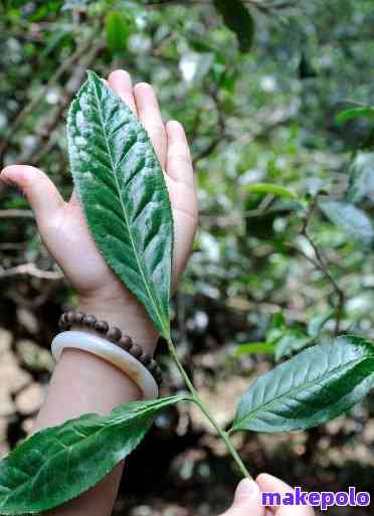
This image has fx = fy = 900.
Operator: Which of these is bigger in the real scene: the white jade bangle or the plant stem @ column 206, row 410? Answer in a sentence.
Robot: Setting the white jade bangle against the plant stem @ column 206, row 410, the bigger one is the plant stem.
